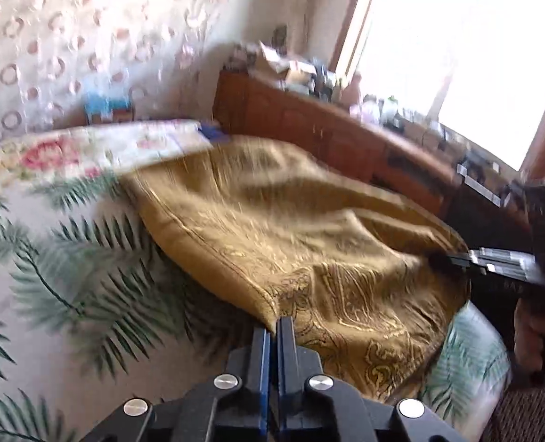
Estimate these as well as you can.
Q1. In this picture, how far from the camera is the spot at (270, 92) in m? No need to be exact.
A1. around 1.7 metres

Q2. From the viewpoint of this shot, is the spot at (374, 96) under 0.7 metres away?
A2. nope

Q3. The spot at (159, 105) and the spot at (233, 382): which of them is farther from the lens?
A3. the spot at (159, 105)

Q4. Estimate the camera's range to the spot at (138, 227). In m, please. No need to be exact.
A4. around 0.3 metres

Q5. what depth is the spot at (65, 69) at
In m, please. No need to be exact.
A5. around 1.3 metres

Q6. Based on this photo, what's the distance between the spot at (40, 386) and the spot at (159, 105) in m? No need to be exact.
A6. around 2.1 metres

